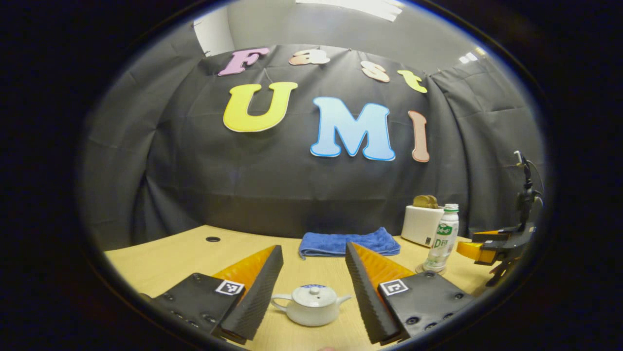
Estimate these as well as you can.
### Tell me how far into the scene the surface at (233,251) sits, measured from the camera. Reply in plain English.
Somewhere near 0.400 meters.

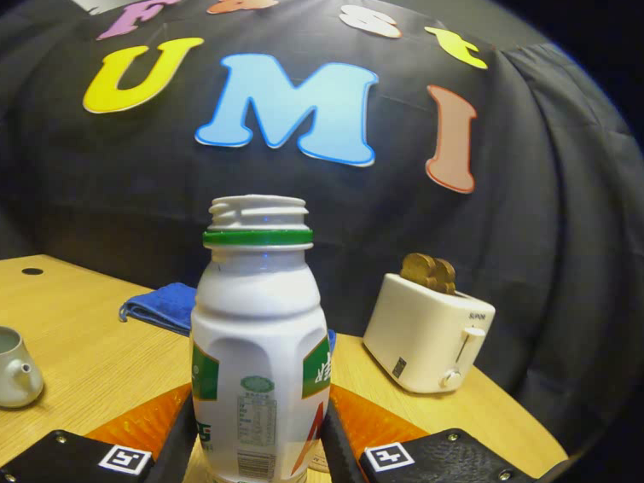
### Tell me how far into the scene the surface at (428,437) sits, measured from the camera. Reply in plain English.
Somewhere near 0.064 meters.

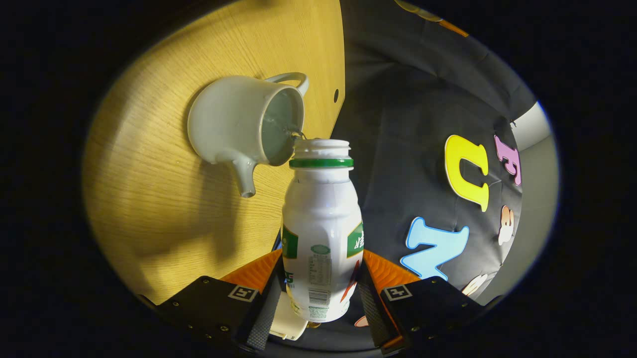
### Tell me how far into the scene the surface at (363,276) sits, measured from the camera. Reply in plain English.
Somewhere near 0.089 meters.

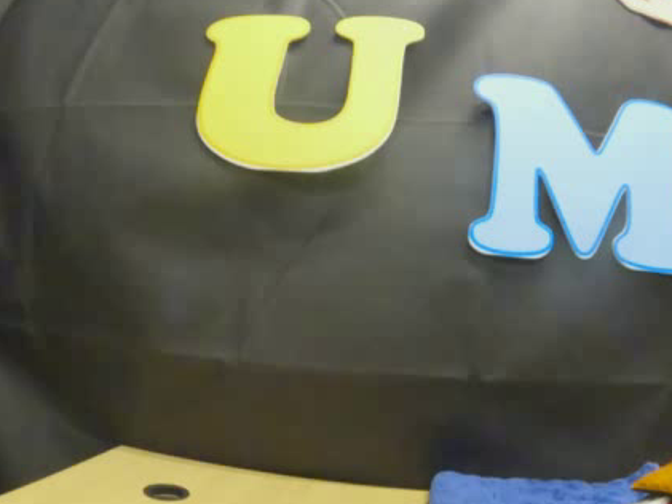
### Tell me how far into the scene the surface at (514,276) sits, measured from the camera. Reply in plain English.
Somewhere near 0.672 meters.

